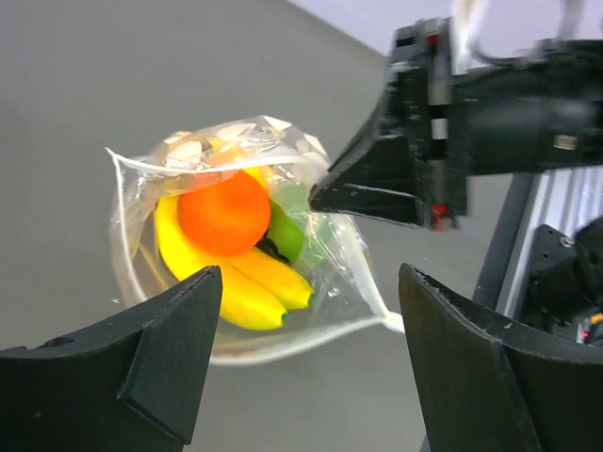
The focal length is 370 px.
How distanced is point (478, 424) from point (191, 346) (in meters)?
0.080

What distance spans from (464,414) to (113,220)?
1.191ft

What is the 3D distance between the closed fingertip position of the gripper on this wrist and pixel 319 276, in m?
0.162

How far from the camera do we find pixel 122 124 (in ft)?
1.369

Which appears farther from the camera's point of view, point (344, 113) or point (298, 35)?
point (298, 35)

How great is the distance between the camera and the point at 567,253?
1.497 ft

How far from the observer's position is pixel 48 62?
43.8 cm

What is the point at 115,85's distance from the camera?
443 mm

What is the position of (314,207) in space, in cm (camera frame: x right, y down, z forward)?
(0.6, -1.4, 26.5)

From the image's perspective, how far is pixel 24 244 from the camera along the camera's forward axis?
1.094 feet

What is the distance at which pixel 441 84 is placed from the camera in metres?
0.165

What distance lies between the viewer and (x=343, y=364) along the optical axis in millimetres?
349

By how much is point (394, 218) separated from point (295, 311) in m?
0.125

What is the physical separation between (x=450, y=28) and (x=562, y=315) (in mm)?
366

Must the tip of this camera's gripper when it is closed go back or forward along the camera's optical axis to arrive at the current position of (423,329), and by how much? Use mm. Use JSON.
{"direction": "back", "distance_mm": 34}

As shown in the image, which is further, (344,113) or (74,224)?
(344,113)

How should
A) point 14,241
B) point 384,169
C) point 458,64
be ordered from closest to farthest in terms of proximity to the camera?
point 458,64 < point 384,169 < point 14,241

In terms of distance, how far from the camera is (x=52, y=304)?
31.6 cm

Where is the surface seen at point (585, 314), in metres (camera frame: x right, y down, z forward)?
(0.296, 0.094, 0.385)

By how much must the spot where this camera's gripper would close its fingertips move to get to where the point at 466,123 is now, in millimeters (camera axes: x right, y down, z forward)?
(75, -68, 24)

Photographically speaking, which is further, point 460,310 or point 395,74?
point 395,74

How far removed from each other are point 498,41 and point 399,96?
1.560ft

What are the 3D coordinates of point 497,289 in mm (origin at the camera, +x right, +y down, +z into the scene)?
(228, 75, 435)

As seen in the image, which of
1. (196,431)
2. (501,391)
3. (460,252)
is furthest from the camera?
(460,252)

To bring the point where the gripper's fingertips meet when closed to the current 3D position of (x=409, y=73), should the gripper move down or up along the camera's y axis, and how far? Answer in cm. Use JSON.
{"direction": "up", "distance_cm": 9.1}

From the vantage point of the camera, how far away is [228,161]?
0.867ft

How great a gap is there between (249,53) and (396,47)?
0.394 meters
